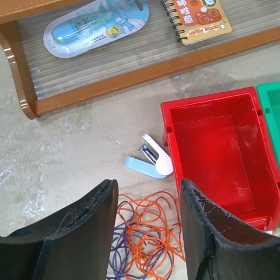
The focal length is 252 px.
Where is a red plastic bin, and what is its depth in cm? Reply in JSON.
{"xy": [207, 97], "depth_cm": 30.4}
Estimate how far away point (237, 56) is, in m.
0.404
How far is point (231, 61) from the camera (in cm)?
40.1
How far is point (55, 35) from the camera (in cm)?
36.4
